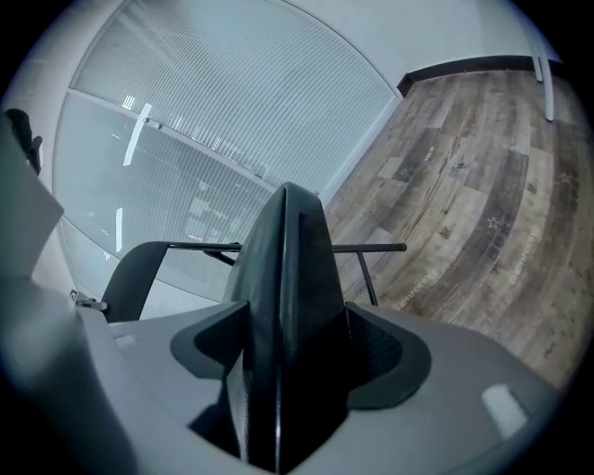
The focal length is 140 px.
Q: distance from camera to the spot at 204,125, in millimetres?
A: The camera is 574 millimetres from the spot at 204,125.
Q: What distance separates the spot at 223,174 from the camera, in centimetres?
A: Roughly 73.9 centimetres.
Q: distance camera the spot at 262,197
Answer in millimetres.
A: About 855 millimetres from the camera.
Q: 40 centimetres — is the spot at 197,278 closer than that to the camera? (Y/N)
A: N.
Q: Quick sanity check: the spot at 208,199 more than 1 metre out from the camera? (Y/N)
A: N.
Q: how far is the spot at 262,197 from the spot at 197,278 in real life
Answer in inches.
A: About 36.5 inches.
